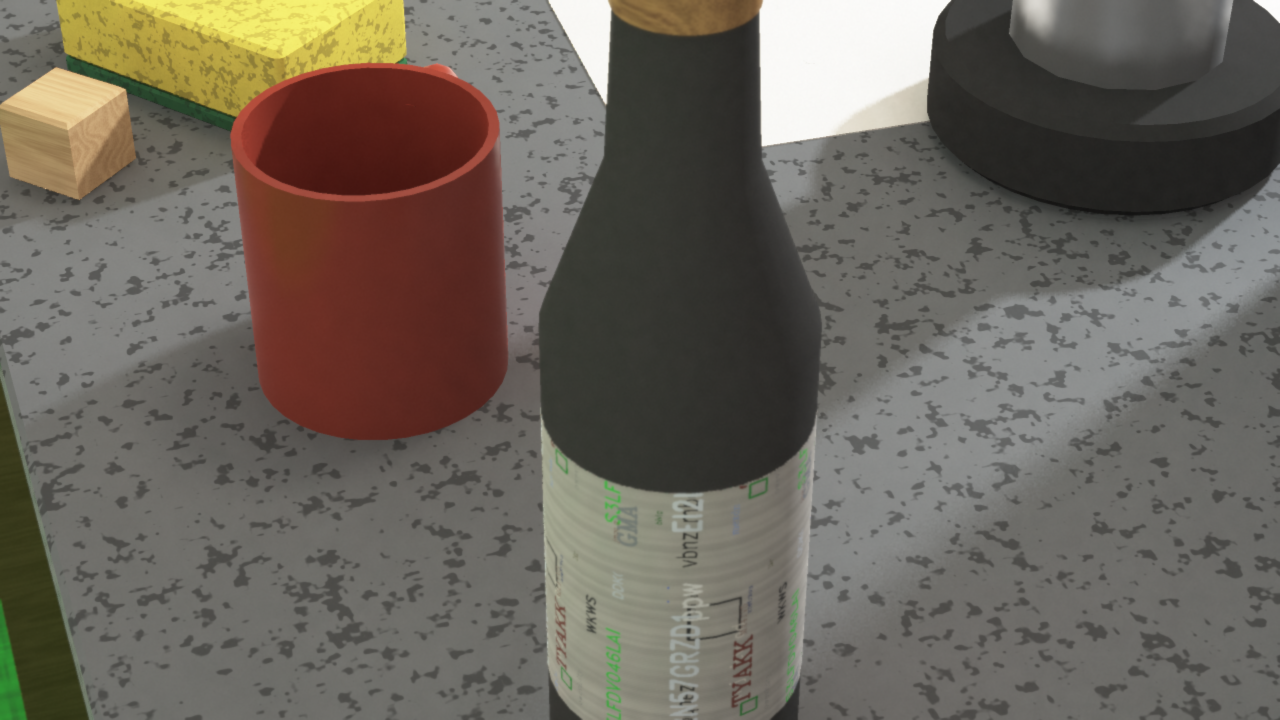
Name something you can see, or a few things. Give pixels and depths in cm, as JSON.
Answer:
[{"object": "block", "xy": [67, 133], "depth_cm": 76.4}]

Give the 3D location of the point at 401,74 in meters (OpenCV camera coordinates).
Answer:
(-0.071, -0.085, 0.689)

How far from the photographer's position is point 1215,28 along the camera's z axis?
772 millimetres

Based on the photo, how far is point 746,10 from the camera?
437 millimetres

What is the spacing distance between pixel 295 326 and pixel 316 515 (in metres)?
0.055

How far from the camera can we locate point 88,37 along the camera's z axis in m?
0.834

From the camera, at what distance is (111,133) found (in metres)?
0.785

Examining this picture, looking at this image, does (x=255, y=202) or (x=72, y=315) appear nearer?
(x=255, y=202)

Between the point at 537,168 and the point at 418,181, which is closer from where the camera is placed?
the point at 418,181

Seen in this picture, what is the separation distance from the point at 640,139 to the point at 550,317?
0.166 ft

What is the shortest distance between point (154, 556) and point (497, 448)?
0.103m

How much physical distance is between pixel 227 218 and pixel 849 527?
25.0 cm

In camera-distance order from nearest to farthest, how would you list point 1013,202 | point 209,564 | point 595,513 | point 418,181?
1. point 595,513
2. point 209,564
3. point 418,181
4. point 1013,202

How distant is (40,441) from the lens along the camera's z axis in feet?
2.225

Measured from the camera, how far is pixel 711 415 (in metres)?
0.470

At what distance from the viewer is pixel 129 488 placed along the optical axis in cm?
66.1

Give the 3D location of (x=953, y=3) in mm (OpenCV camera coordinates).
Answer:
(111, -126, 821)

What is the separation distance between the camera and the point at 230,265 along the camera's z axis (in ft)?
2.465
